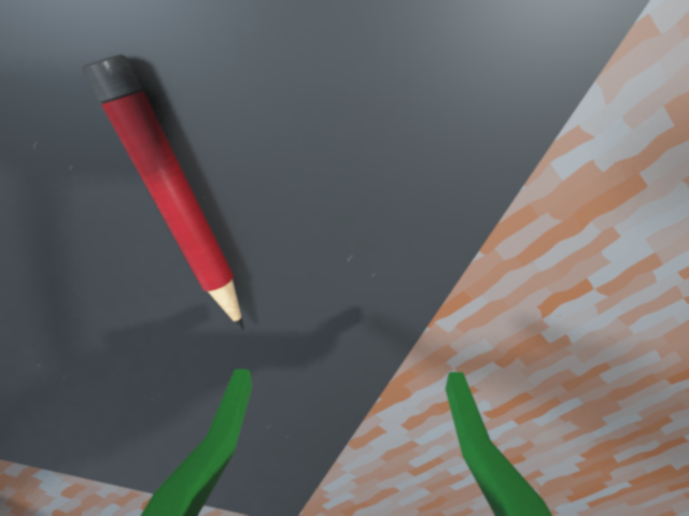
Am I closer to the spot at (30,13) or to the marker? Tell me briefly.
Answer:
the marker
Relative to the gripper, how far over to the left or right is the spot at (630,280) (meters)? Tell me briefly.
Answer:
Estimate: 0.145 meters right.
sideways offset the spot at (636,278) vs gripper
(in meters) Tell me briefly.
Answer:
About 0.148 meters right.
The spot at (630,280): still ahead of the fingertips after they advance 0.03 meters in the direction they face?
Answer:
yes
